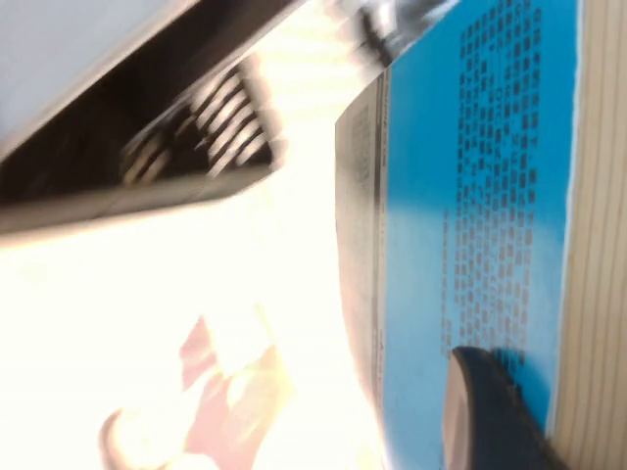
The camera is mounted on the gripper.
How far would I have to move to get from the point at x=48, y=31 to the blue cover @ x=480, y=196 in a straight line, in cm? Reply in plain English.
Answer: The segment joining the point at x=48, y=31 and the blue cover @ x=480, y=196 has a length of 19.5 cm.
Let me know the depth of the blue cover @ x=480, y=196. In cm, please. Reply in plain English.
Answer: The distance between the lens and the blue cover @ x=480, y=196 is 12.7 cm.
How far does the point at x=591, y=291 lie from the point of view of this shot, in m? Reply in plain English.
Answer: The range from the camera to the point at x=591, y=291 is 0.093 m.
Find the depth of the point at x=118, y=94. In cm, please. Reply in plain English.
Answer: The z-distance from the camera to the point at x=118, y=94 is 34.0 cm.
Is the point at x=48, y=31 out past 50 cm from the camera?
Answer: no
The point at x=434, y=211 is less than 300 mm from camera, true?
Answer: yes
